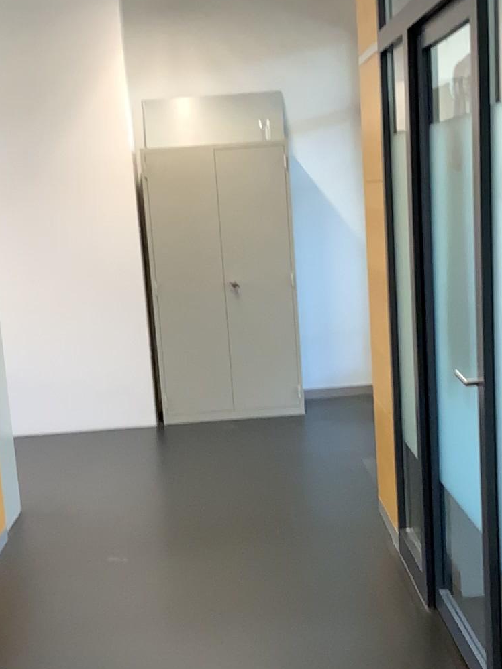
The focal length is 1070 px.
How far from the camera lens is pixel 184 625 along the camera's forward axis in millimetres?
3883

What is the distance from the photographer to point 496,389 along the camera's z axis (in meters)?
2.85

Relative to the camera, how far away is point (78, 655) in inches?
145

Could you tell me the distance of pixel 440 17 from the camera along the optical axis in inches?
120

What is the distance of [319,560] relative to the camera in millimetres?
4520

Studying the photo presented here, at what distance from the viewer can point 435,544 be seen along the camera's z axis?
12.7ft
